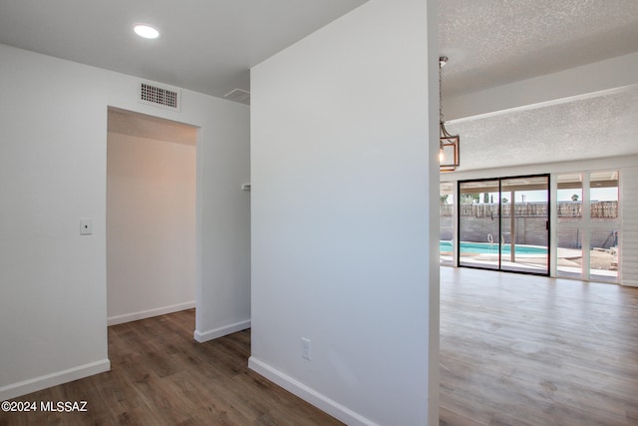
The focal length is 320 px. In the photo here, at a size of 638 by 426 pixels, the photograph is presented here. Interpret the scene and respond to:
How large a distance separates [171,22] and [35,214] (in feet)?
5.76

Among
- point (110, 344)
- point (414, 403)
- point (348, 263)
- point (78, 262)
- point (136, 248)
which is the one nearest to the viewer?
point (414, 403)

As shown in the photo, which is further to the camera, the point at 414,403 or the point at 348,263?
the point at 348,263

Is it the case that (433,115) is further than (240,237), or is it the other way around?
(240,237)

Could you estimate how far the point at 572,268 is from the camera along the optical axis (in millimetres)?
7215

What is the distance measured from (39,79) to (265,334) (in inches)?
104

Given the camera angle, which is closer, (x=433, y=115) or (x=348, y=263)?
(x=433, y=115)

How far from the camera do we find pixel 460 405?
7.23ft

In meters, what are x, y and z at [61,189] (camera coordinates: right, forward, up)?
(-2.03, 2.48, 0.19)

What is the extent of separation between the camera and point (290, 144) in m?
2.36

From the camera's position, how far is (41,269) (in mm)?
2395

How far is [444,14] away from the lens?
2.04 m

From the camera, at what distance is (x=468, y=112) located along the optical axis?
3295 millimetres

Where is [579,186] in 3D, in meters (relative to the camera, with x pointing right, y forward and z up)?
(5.70, 6.89, 0.59)

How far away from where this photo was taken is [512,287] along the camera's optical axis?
6023mm

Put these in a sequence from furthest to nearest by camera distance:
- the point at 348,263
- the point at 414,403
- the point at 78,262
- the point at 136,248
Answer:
1. the point at 136,248
2. the point at 78,262
3. the point at 348,263
4. the point at 414,403

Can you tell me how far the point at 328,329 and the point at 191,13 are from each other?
2173mm

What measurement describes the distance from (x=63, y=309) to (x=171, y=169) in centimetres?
235

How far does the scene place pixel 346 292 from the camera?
1.97 meters

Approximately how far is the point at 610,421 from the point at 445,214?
725 cm

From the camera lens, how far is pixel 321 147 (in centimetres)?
213

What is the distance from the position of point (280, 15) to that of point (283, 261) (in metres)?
1.66

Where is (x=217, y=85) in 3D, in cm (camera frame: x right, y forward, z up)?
(-98, 304, 123)
